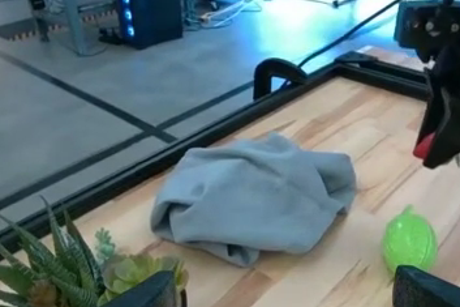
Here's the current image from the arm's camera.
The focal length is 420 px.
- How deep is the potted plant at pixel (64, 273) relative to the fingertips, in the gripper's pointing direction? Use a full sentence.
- Depth-wise, along the approach, the potted plant at pixel (64, 273) lies in front of the fingers by 0.151 m.
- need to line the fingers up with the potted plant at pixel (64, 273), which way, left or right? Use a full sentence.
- Measured against the claw, the potted plant at pixel (64, 273) lies left.
